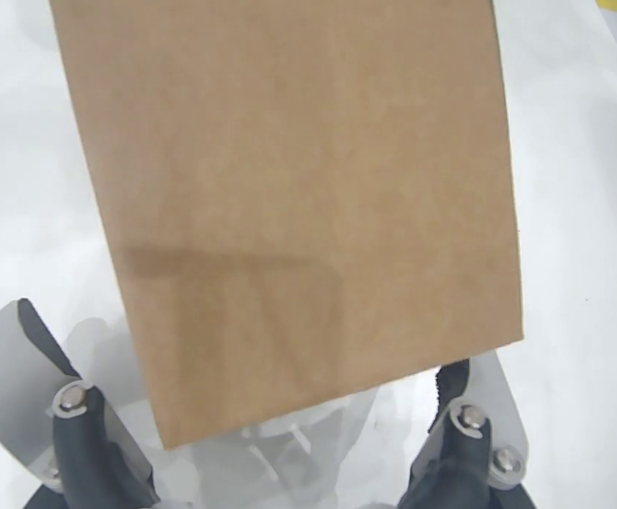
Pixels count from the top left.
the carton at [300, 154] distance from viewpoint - 2.5 inches.
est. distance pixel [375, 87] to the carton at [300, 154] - 0.7 inches.
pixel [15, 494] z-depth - 3.6 inches.
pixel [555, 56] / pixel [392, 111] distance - 10.2 inches.
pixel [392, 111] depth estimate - 2.7 inches.
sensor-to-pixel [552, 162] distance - 8.3 inches.
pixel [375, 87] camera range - 2.6 inches.
